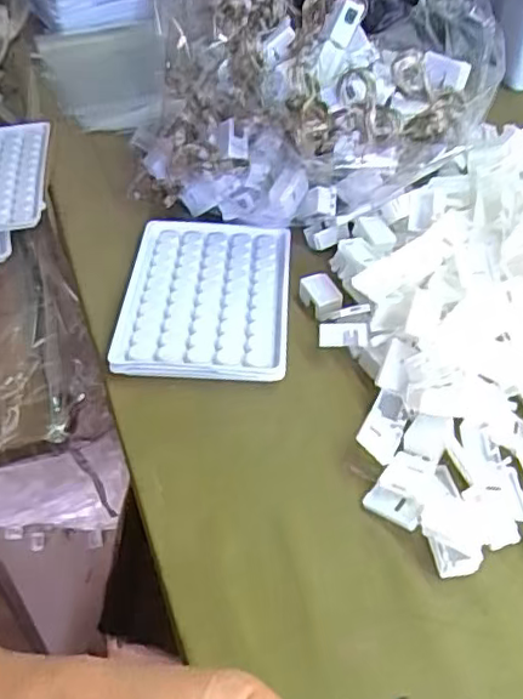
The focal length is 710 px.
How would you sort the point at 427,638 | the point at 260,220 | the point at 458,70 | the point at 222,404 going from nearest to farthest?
the point at 427,638 → the point at 222,404 → the point at 458,70 → the point at 260,220

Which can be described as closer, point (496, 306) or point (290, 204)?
point (496, 306)

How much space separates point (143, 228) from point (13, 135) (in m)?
0.171

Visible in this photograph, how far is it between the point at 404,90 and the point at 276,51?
81 millimetres

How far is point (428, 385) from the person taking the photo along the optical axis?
347 mm

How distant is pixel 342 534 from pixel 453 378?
0.312 feet

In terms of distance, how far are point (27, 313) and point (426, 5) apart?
319mm

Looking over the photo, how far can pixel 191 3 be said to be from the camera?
1.497 feet

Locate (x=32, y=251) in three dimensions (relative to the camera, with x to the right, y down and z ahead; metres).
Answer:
(-0.164, -0.070, 0.505)

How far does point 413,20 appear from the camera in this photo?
17.20 inches

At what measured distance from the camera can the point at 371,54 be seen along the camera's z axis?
0.439 metres

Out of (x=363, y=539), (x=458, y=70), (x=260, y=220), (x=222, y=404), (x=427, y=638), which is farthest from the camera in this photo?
(x=260, y=220)

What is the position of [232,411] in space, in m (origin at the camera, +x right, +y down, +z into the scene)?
(-0.015, 0.032, 0.369)

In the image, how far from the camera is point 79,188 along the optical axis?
0.517m

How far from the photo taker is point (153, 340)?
39.1 cm

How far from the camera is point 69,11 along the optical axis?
0.664m

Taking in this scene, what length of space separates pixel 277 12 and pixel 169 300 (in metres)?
0.198

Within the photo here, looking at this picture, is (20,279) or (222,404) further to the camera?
(20,279)

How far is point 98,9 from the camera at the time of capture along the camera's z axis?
0.666 meters

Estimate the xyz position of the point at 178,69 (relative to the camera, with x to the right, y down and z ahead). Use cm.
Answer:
(-5.1, -17.2, 42.9)

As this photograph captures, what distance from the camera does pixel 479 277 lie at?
1.265 feet

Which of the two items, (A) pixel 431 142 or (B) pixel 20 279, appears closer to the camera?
(A) pixel 431 142

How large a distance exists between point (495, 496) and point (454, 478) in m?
0.022
